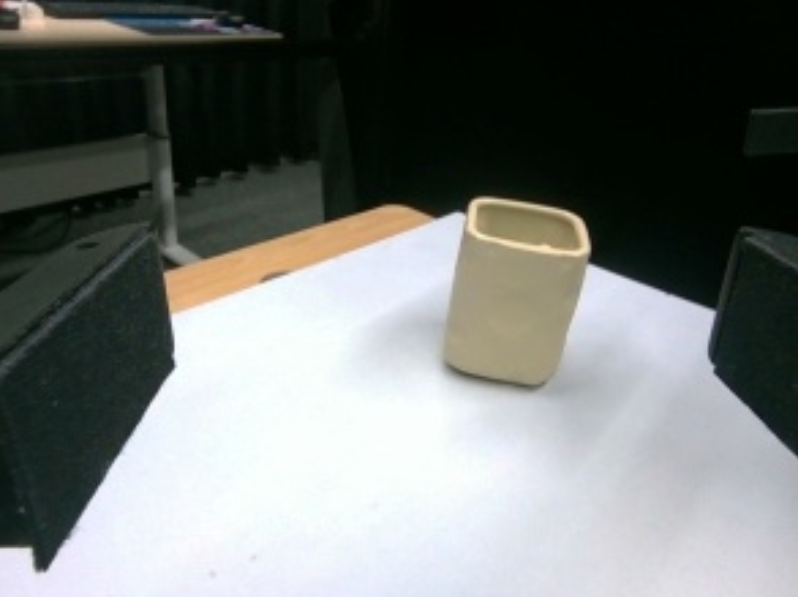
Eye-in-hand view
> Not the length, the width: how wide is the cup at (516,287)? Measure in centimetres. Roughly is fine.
8 centimetres
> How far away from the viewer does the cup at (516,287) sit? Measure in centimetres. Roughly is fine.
38 centimetres
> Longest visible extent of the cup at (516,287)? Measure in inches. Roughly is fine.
5 inches
